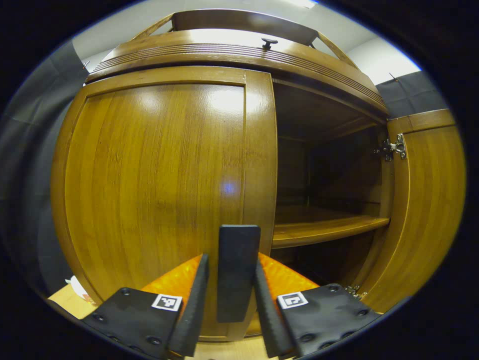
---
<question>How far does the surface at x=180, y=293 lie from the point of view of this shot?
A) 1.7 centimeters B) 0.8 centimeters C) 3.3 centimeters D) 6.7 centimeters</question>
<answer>D) 6.7 centimeters</answer>
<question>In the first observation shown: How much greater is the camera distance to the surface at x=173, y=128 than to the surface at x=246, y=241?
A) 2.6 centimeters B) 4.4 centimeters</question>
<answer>A) 2.6 centimeters</answer>
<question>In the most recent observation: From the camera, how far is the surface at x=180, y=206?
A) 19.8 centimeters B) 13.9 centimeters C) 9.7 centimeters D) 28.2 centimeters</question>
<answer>B) 13.9 centimeters</answer>
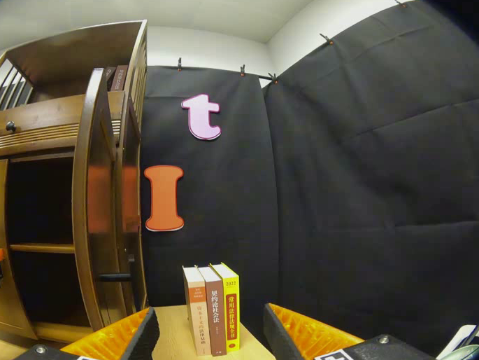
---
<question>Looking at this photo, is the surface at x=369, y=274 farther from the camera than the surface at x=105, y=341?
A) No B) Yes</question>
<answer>B) Yes</answer>
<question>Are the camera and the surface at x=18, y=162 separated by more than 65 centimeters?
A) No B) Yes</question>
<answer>A) No</answer>
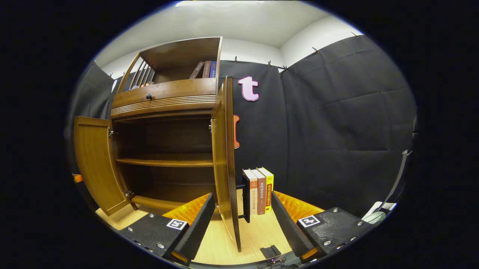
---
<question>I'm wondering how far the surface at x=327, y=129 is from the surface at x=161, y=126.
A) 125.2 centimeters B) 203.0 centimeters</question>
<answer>A) 125.2 centimeters</answer>
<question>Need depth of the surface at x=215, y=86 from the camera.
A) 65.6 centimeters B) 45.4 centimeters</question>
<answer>B) 45.4 centimeters</answer>
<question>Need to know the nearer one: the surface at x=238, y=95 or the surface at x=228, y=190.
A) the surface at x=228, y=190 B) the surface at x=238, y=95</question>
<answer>A) the surface at x=228, y=190</answer>
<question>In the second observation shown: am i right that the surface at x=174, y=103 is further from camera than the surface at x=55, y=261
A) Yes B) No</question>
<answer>A) Yes</answer>
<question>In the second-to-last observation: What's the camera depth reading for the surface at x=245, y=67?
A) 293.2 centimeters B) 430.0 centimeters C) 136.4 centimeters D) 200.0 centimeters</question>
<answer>C) 136.4 centimeters</answer>
